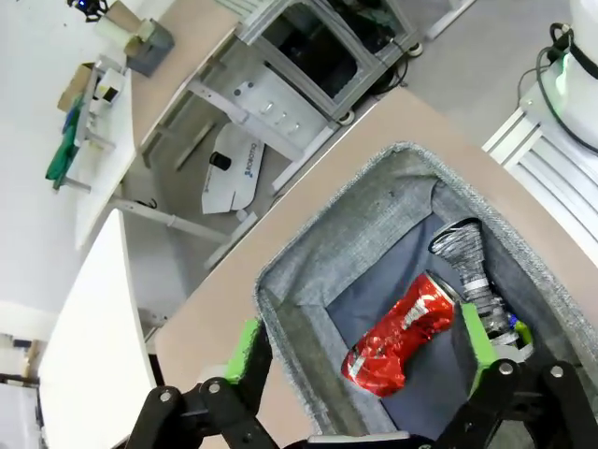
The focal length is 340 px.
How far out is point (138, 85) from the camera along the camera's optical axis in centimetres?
137.4

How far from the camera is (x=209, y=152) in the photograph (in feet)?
7.192

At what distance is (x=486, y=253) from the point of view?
0.272 meters

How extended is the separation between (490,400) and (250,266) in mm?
418

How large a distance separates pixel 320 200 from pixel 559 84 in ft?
1.309

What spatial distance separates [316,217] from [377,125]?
0.170 meters

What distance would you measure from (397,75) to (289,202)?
123.7 centimetres

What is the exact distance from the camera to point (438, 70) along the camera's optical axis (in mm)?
1277

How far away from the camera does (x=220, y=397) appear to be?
9.2cm

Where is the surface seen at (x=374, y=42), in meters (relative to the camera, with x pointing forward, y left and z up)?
(1.357, -0.341, 0.855)

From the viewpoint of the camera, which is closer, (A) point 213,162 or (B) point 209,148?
(A) point 213,162

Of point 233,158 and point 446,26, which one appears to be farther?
point 233,158

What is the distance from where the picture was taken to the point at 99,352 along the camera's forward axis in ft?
2.370

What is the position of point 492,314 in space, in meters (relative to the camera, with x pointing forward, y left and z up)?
(0.258, -0.170, -0.074)

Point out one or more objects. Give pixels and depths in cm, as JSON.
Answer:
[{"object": "dark can", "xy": [470, 267], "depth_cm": 26.8}, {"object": "red can", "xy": [402, 332], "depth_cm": 27.8}]

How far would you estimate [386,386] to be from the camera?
10.97 inches

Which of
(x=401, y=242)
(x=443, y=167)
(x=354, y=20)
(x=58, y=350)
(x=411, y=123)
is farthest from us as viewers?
(x=354, y=20)

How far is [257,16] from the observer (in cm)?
101.2
